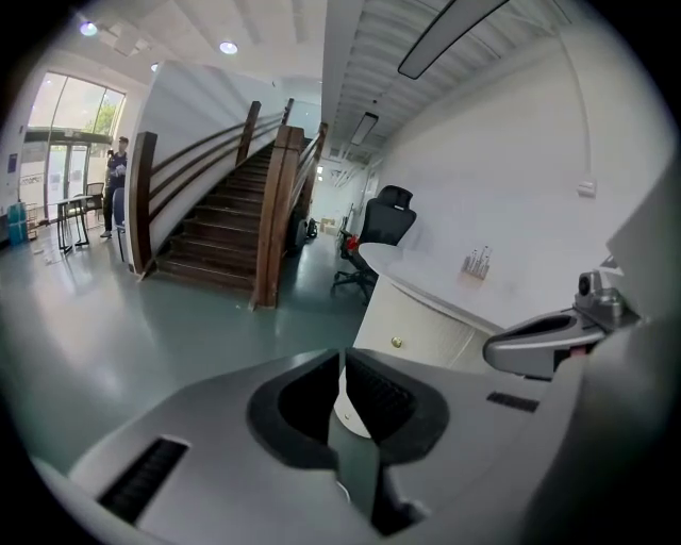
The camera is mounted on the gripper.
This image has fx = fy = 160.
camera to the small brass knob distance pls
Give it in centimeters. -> 36
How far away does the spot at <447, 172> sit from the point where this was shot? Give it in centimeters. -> 119
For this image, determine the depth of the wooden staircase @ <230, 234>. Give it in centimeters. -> 152
